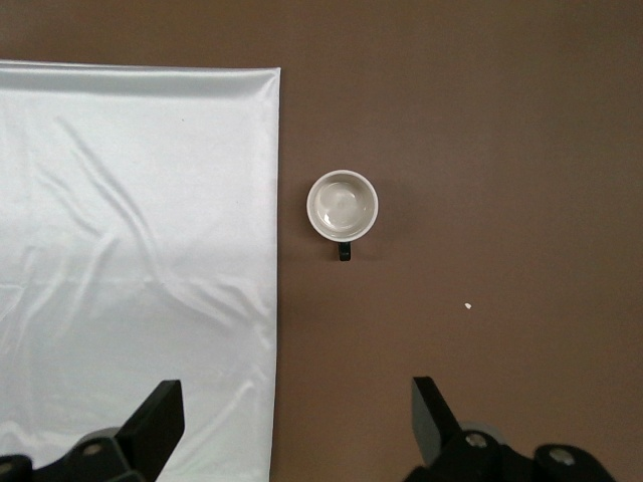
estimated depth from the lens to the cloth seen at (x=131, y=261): 61.8 centimeters
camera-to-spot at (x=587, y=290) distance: 60.3 centimeters
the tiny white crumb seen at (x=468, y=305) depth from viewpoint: 61.2 centimeters
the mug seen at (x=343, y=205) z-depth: 59.9 centimeters
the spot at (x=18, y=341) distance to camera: 63.7 centimeters
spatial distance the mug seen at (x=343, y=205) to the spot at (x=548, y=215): 31.5 centimeters
